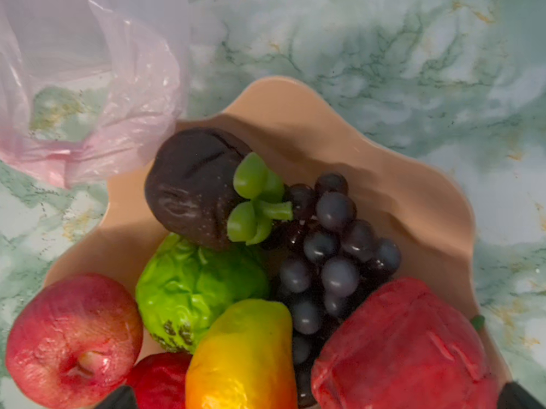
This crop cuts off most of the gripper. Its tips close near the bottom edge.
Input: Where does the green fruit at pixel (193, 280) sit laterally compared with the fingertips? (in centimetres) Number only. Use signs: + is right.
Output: -6.0
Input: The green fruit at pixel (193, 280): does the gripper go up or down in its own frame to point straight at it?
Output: down
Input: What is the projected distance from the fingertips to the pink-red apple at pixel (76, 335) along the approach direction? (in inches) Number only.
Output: 2.7
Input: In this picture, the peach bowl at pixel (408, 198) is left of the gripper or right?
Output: right
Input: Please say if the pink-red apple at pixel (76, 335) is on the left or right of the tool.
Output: left
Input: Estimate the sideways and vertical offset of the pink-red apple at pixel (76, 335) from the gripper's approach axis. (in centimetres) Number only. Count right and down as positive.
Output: -11.3, 4.8
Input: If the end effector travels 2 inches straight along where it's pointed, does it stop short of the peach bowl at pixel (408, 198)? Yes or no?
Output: yes
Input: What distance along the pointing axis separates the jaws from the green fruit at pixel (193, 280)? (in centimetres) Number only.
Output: 8.6
